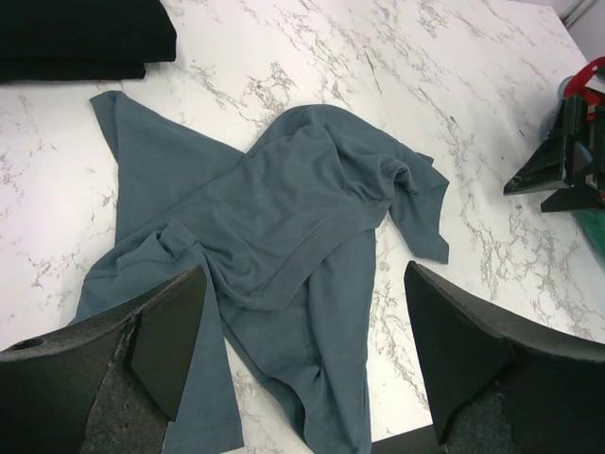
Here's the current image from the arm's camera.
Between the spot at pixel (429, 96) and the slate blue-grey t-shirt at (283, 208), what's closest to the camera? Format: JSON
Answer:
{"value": "slate blue-grey t-shirt at (283, 208)"}
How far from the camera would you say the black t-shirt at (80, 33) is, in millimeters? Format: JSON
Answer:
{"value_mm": 378}
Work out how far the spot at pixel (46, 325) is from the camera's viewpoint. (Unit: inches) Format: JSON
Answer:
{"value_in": 12.6}
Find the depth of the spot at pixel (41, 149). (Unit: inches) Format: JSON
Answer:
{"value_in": 15.0}
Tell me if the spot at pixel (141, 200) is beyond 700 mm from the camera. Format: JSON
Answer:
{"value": false}
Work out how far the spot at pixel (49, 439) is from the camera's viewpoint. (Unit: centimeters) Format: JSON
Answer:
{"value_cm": 6.4}
